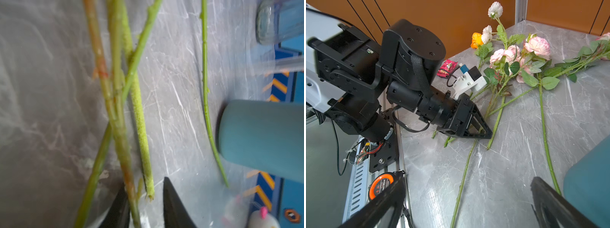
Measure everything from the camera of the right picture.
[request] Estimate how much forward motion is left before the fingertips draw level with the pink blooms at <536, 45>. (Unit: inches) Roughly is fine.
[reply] 11 inches.
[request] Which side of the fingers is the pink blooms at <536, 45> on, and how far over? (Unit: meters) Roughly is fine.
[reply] Right: 0.17 meters.
